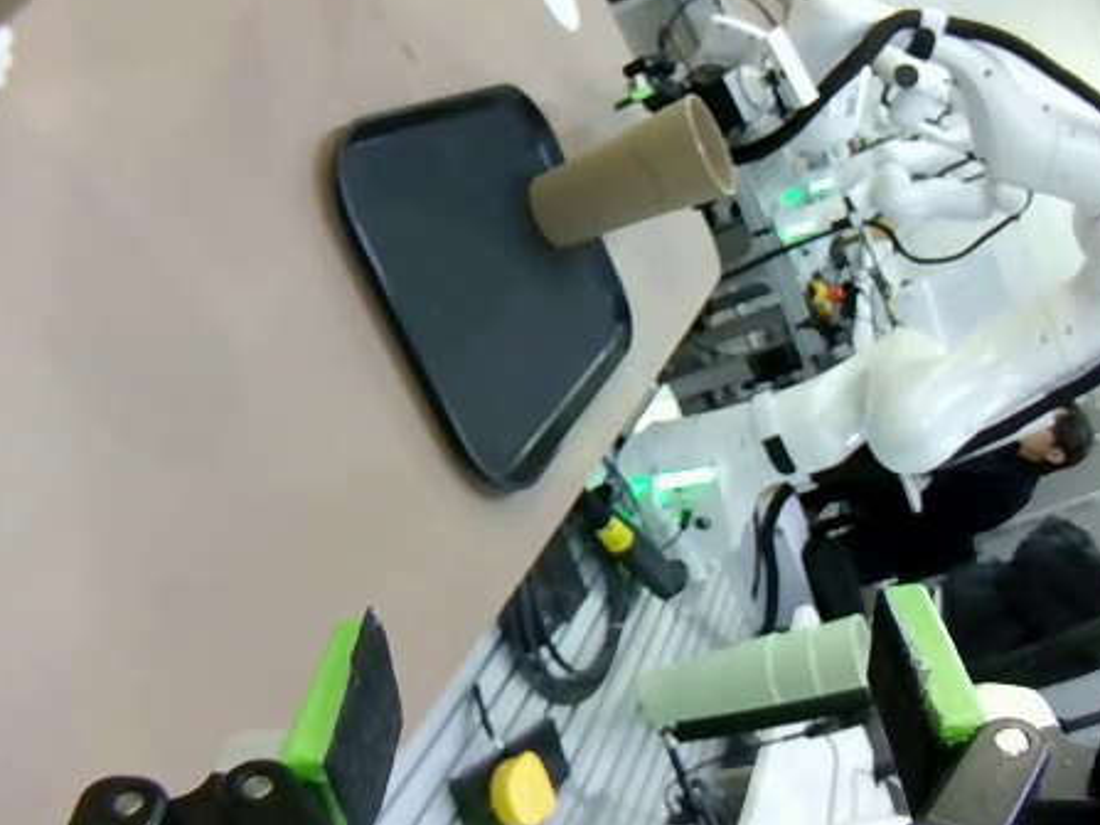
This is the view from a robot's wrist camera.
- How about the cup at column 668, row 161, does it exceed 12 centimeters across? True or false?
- false
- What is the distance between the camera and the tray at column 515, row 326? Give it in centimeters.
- The tray at column 515, row 326 sits about 66.9 centimeters away.
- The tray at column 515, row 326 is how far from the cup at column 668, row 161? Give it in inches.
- Just about 6.8 inches.
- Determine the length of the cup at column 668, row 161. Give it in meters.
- I make the cup at column 668, row 161 about 0.170 meters.
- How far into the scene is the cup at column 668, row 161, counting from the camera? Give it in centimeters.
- It's roughly 68.5 centimeters from the lens.
